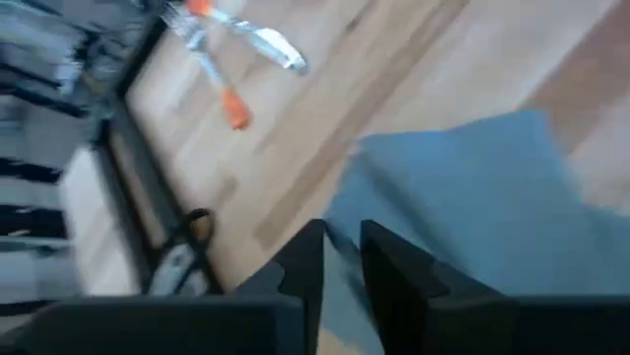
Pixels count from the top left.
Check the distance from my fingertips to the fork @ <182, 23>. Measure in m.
The gap between the jaw tips and the fork @ <182, 23> is about 0.420 meters.
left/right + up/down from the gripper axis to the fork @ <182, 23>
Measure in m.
To center the fork @ <182, 23> on the tool axis, the gripper moves 0.187 meters left and 0.108 meters up.
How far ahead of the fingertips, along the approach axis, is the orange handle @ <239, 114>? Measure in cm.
Along where the gripper points, the separation between its tips and the orange handle @ <239, 114> is 21.3 centimeters.
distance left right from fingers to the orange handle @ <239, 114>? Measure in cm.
The arm's lateral step to align the jaws with the orange handle @ <239, 114> is 8.6 centimeters left.
